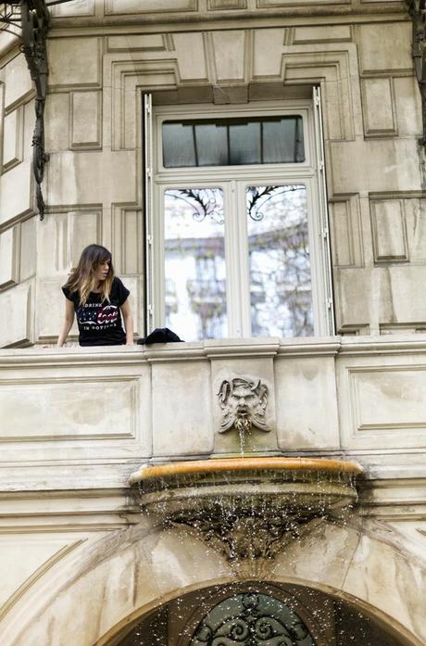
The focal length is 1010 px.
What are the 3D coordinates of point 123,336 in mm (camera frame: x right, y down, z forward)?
(-739, 115, 8312)

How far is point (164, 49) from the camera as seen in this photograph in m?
11.1

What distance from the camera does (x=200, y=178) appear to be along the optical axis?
11.1m

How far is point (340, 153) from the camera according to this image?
35.2 feet

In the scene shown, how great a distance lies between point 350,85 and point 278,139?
980mm

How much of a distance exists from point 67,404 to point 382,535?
256 cm

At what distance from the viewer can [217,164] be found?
11.2 metres

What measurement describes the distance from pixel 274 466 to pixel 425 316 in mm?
3941

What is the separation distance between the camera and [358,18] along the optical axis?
11.2 m

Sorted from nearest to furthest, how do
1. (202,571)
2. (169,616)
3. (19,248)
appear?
(202,571) < (169,616) < (19,248)

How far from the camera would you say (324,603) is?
9.25 meters

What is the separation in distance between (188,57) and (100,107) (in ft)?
3.70

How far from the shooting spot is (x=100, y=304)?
27.2 feet

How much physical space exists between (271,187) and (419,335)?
12.5 ft

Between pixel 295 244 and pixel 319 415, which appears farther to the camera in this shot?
pixel 295 244

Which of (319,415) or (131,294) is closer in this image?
(319,415)

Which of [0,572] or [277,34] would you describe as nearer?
[0,572]

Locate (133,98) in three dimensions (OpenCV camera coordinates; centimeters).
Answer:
(-87, -246, 1102)

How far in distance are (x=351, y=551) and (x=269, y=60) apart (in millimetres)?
5919

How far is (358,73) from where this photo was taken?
11.0m

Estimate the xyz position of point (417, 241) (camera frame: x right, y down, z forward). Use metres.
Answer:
(2.13, -0.85, 10.47)

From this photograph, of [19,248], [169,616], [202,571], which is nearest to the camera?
[202,571]

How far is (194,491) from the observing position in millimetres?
6969
